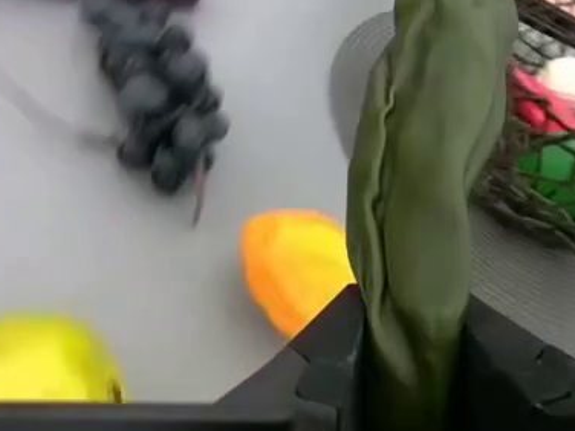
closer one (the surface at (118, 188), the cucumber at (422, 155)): the cucumber at (422, 155)
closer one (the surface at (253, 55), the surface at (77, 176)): the surface at (77, 176)
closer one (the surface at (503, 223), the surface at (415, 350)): the surface at (415, 350)
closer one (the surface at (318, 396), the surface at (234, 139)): the surface at (318, 396)
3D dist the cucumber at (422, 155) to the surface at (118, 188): 20.2 centimetres
